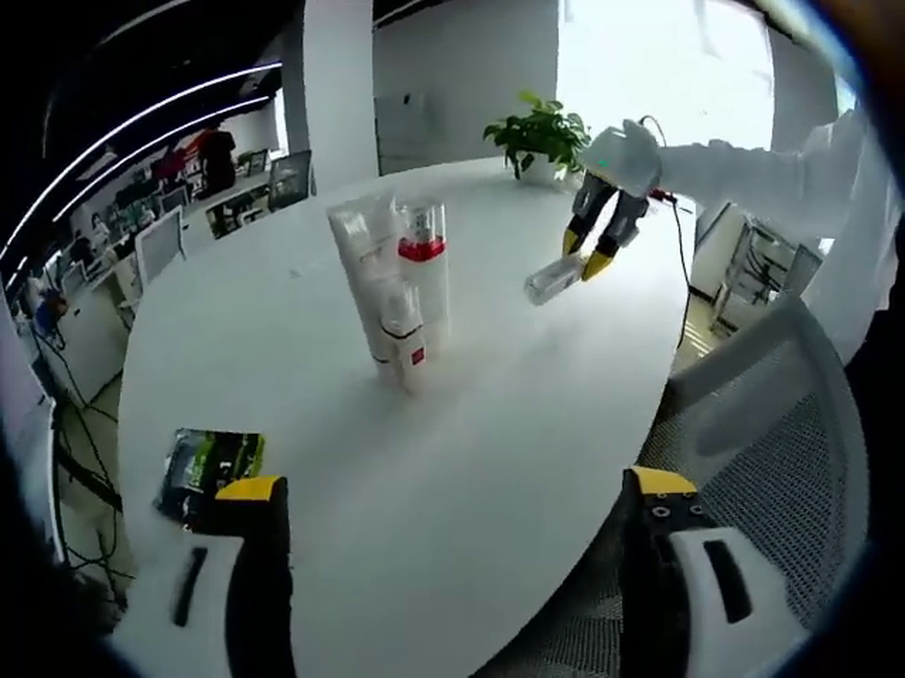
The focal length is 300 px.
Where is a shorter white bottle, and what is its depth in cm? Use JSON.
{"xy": [400, 310], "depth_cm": 22.8}
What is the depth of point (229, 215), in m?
2.04
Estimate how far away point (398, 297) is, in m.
0.22
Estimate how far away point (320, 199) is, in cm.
89.1
